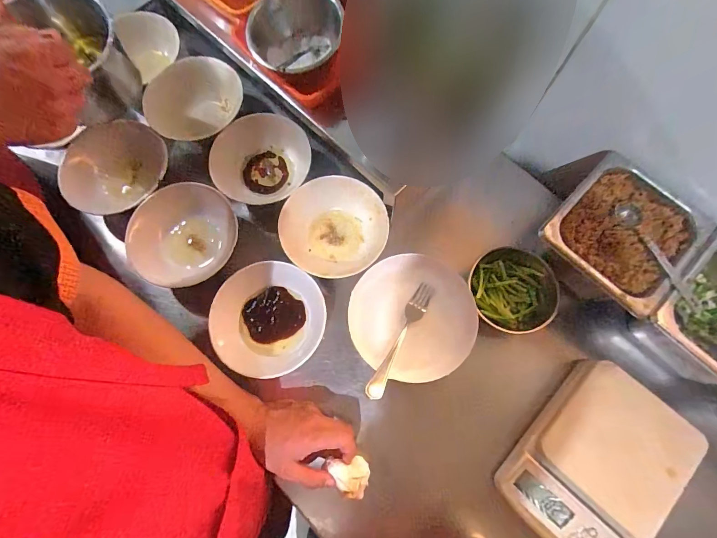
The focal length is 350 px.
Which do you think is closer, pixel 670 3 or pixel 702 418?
pixel 670 3

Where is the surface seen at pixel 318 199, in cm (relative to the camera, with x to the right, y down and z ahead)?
(-6.1, -10.6, 53.6)

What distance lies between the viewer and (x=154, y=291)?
529mm

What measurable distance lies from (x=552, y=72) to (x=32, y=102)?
0.597 m

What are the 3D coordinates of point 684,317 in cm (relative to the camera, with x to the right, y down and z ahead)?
(45.7, 6.8, 49.3)

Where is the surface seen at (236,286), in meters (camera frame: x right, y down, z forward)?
(-0.178, 0.025, 0.513)

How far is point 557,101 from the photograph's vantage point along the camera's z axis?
0.519 m

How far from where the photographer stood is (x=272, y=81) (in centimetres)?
48.7

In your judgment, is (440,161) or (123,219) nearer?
(123,219)

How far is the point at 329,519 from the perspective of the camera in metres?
0.489

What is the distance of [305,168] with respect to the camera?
579mm

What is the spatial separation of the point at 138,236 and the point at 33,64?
0.794 feet

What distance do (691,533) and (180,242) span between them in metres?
0.901

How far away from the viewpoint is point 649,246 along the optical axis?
45.6cm

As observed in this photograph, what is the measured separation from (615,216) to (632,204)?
0.125 ft

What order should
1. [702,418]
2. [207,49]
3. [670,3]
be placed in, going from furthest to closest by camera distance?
[207,49] > [702,418] > [670,3]

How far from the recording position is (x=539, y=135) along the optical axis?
0.579 m

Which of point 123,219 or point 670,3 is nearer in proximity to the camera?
point 670,3

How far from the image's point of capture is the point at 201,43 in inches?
25.73

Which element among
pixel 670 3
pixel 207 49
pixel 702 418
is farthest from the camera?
pixel 207 49

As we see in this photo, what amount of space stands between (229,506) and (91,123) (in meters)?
0.541

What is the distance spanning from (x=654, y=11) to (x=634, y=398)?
1.544 feet

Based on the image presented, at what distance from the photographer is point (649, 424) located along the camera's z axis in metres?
0.439
